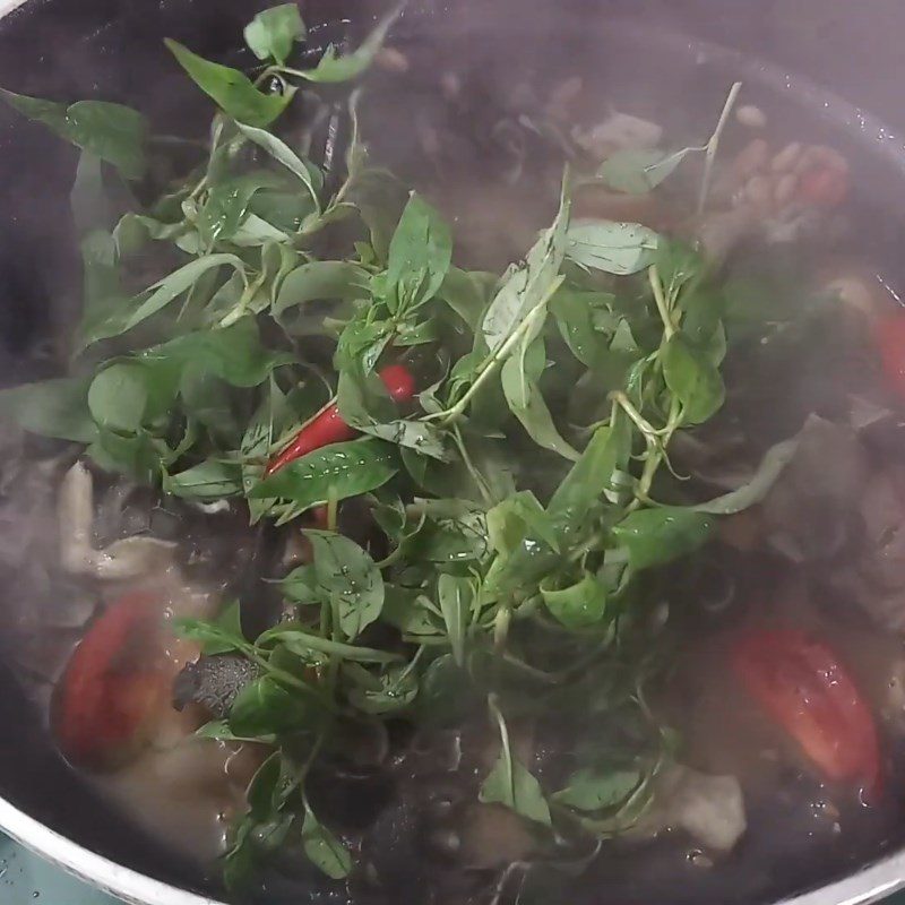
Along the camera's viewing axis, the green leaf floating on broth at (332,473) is 44.4 cm out.
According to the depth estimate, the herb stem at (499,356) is 44.4 cm from the camera.
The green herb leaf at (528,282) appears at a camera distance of 45.0 cm.
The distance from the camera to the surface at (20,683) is 52.0 cm.
